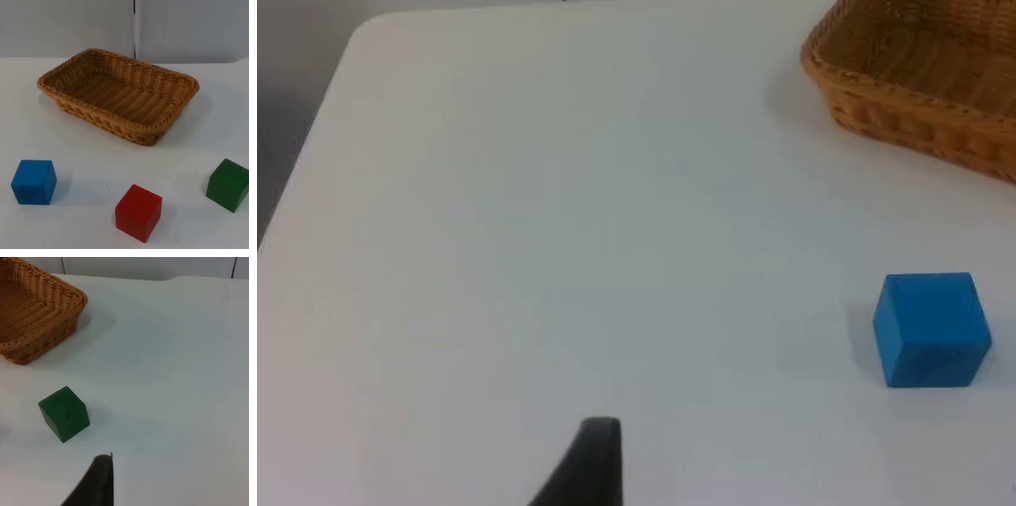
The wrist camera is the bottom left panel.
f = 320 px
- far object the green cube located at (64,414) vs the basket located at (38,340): the basket
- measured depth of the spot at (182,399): 49 centimetres
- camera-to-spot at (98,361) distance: 56 centimetres
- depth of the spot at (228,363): 54 centimetres
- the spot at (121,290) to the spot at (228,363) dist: 30 centimetres
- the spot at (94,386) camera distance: 52 centimetres
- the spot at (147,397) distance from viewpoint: 50 centimetres
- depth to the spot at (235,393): 50 centimetres
